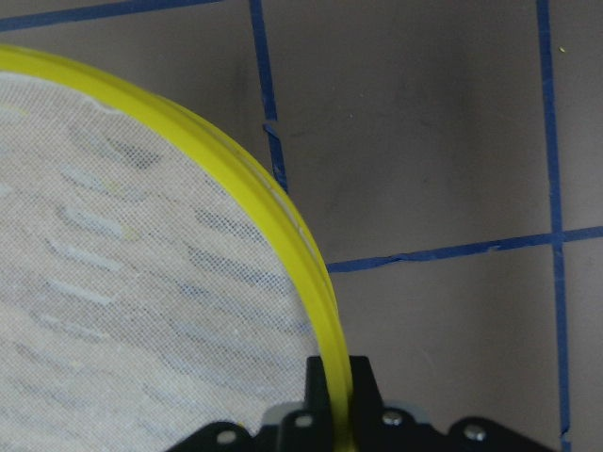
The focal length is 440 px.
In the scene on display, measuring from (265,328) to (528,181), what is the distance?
1.032 ft

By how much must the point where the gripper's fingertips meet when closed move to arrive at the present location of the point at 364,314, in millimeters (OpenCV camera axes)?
(42, 20, 229)

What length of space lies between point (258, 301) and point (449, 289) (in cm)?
28.3

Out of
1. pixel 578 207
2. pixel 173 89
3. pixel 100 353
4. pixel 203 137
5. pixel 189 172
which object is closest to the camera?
pixel 203 137

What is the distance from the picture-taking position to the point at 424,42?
1.166 feet

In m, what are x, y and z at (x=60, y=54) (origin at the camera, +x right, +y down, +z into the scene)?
(-0.194, -0.139, 0.349)

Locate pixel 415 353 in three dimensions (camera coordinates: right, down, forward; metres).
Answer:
(0.102, 0.114, 0.397)

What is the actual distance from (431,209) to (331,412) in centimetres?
27.7

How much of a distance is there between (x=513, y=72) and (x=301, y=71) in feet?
0.57

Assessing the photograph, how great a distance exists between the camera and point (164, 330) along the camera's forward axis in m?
0.16

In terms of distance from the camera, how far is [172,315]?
0.16 m

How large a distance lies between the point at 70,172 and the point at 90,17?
0.867ft

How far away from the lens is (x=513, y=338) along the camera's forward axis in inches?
15.61

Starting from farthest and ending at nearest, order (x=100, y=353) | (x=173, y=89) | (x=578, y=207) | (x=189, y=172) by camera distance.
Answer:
(x=578, y=207)
(x=173, y=89)
(x=100, y=353)
(x=189, y=172)

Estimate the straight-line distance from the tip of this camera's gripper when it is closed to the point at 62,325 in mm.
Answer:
104

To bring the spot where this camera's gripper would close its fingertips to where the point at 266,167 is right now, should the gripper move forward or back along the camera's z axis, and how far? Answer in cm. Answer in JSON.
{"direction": "forward", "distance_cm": 20.7}

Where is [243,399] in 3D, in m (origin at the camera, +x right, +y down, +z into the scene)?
(-0.021, 0.063, 0.159)

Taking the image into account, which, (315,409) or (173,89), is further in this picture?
(173,89)

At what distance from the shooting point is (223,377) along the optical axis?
6.22 inches

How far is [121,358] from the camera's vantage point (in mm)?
162

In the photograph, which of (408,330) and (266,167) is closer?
(266,167)

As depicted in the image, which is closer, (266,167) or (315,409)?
(315,409)

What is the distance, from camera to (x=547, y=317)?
1.294 feet

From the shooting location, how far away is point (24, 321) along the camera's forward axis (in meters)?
0.16

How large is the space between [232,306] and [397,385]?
0.30 metres

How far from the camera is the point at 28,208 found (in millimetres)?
152

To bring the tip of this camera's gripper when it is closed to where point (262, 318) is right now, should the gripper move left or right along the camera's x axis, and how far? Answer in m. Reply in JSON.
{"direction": "left", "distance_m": 0.026}
